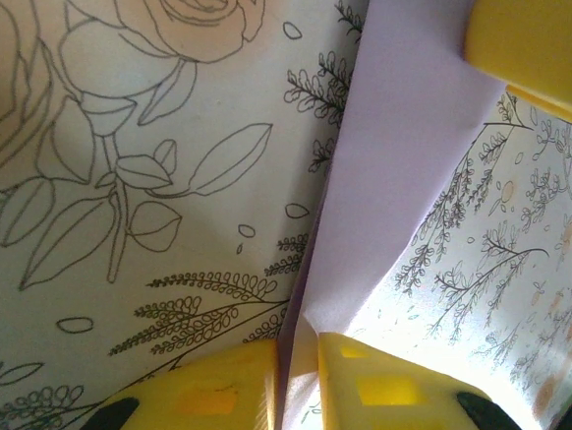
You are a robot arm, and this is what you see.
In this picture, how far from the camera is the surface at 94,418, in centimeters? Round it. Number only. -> 6
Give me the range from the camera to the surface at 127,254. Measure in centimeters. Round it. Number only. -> 7
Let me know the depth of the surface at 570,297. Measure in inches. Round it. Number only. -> 10
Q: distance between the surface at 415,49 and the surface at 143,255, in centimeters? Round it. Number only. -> 7
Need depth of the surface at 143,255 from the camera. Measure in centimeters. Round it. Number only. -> 7
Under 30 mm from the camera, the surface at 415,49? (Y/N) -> N.
